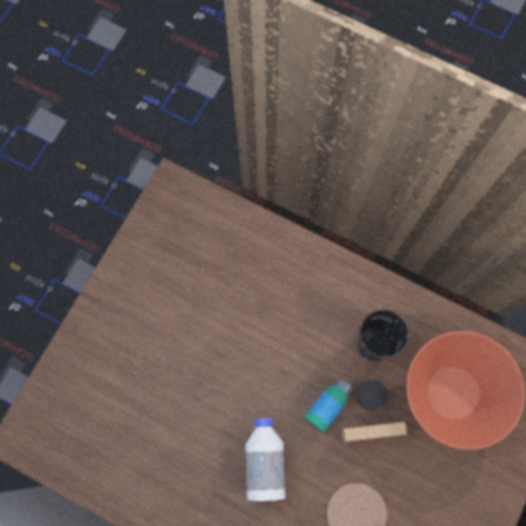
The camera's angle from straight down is 17°.
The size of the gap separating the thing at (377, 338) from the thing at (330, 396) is 2.2 inches.
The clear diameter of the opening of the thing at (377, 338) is 3.1 inches.
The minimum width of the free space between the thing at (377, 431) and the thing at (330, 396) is 0.8 inches.
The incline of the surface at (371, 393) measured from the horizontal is 0°.
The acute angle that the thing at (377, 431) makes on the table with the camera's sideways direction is 6°.
